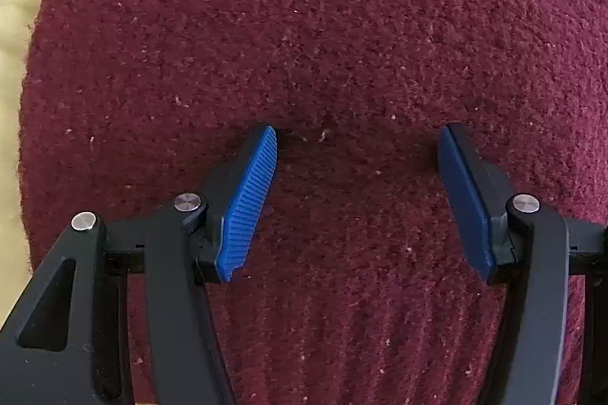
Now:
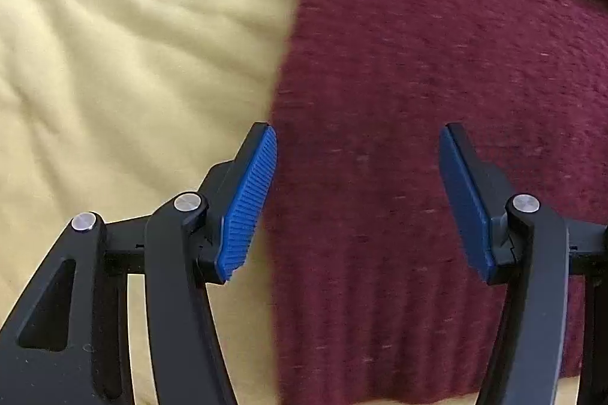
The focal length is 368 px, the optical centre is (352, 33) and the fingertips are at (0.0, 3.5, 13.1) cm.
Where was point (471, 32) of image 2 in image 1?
out of view
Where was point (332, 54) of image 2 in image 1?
[60, 27]
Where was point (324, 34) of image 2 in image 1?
[57, 7]
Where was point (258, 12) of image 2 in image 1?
out of view
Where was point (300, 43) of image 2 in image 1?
[39, 21]
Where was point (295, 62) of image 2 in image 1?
[33, 40]
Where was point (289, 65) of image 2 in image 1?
[30, 43]
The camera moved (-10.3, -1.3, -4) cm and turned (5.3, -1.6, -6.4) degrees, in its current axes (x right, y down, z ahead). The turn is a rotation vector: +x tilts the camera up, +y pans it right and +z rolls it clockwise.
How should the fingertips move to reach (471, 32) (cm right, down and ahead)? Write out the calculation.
Same point in image 1: out of view, so can't triangulate
Estimated depth ~ 17.8 cm
Right of the camera ~ 6.0 cm
Down from the camera ~ -0.1 cm
From the fingertips = (right, down, depth) - fingertips = (6.0, -0.1, 17.8) - (0.0, 3.5, 13.1) = (6.0, -3.6, 4.7) cm
If I closed now, would that point be between the fingertips? no
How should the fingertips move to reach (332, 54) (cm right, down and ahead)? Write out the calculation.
Same point in image 1: (60, 27)
Lens distortion: too large to triangulate
Estimated depth ~ 16.0 cm
Right of the camera = (x - centre x) * depth / focal length = (332 - 352) * 16.0 / 368 = -0.9 cm
Down from the camera = (y - centre y) * depth / focal length = (54 - 33) * 16.0 / 368 = 0.9 cm
From the fingertips = (right, down, depth) - fingertips = (-0.9, 0.9, 16.0) - (0.0, 3.5, 13.1) = (-0.9, -2.6, 2.9) cm
If I closed now, would that point be between the fingertips? no
